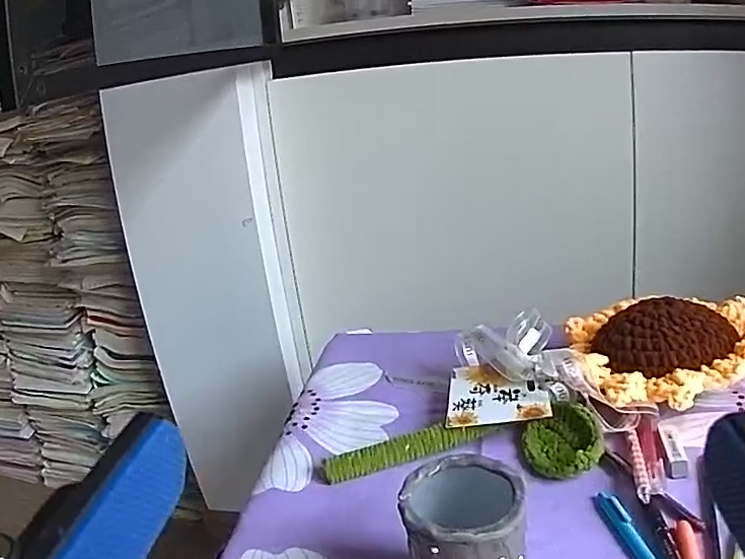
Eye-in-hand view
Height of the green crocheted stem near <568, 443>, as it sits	3.6 cm
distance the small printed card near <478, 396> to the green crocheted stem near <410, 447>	8.3 cm
